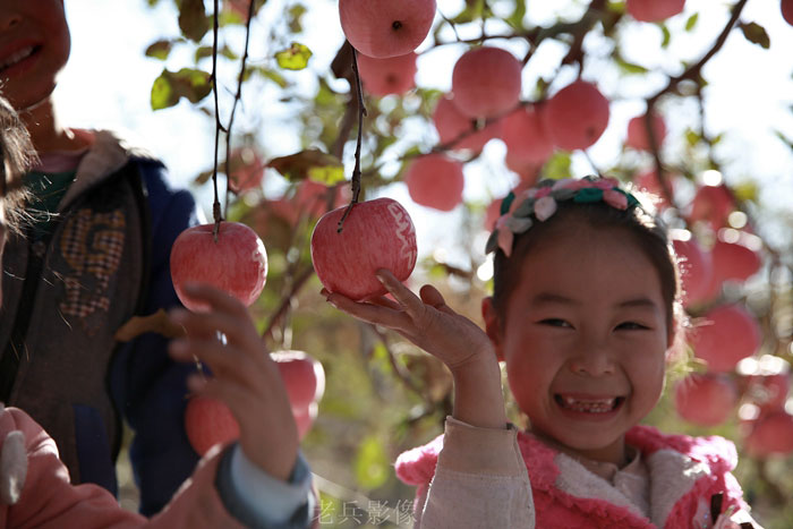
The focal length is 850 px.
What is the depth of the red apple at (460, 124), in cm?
145.6
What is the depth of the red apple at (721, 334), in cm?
164.0
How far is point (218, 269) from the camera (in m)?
0.784
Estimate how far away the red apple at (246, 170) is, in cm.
167.2
